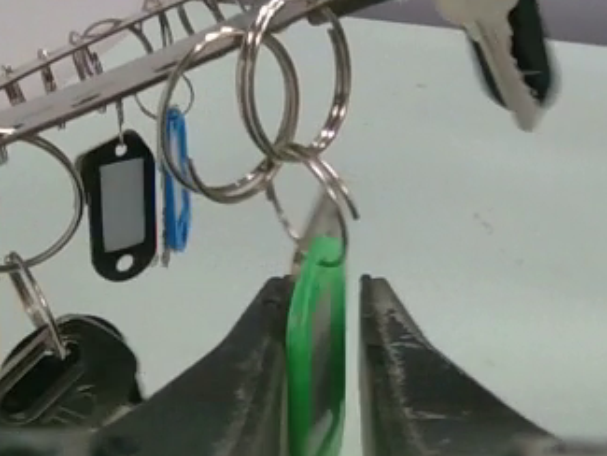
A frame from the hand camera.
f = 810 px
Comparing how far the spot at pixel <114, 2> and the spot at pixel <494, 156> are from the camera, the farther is the spot at pixel <114, 2>.
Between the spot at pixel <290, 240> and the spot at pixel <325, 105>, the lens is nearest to the spot at pixel <290, 240>.
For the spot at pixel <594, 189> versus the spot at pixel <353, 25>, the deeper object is the spot at pixel <353, 25>.
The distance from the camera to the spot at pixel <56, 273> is 21.7 inches.
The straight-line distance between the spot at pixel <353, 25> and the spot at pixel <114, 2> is 9.5 inches.
